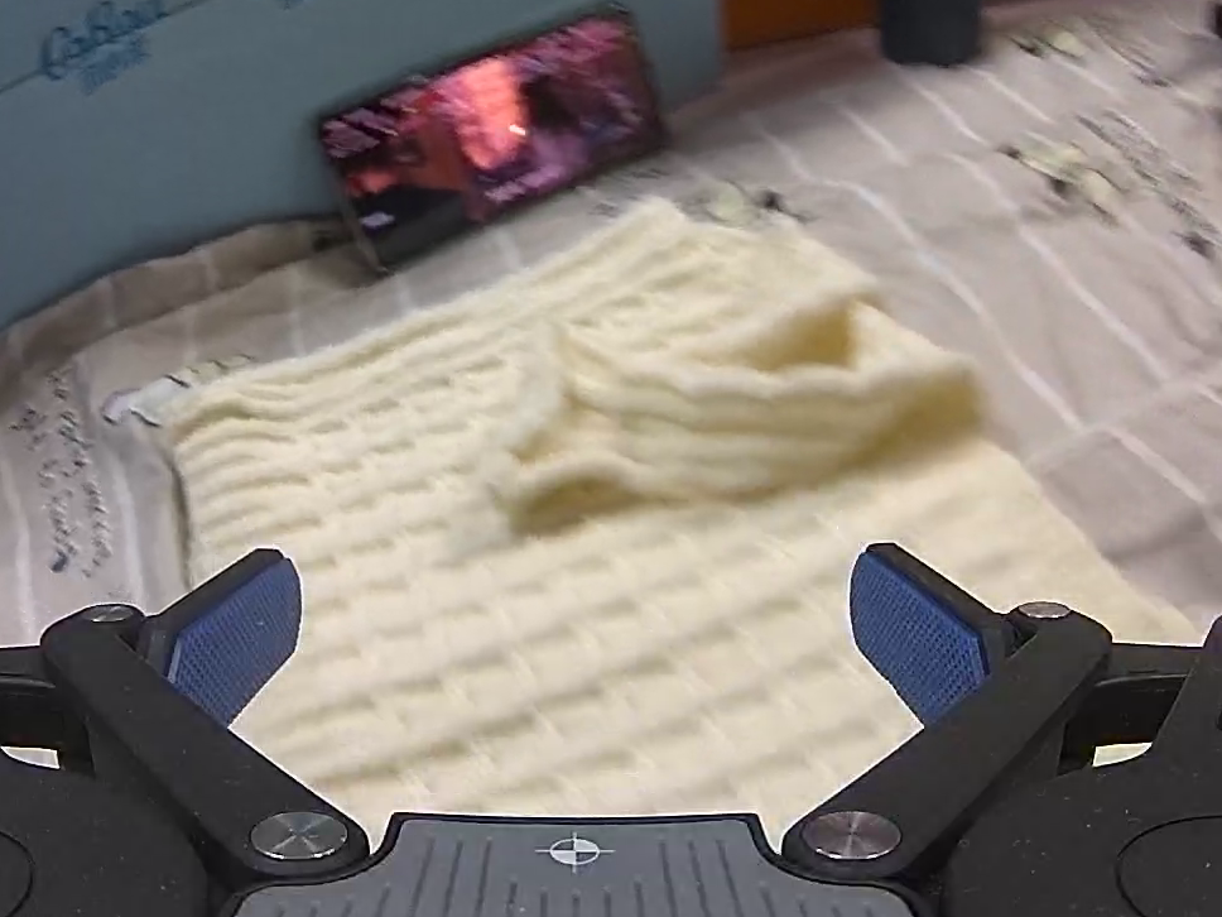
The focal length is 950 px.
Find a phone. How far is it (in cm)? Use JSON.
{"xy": [523, 119], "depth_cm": 42.4}
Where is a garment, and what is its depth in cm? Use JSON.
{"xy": [572, 512], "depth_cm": 26.1}
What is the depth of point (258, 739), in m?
0.213
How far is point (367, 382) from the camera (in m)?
0.314
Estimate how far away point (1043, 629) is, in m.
0.095
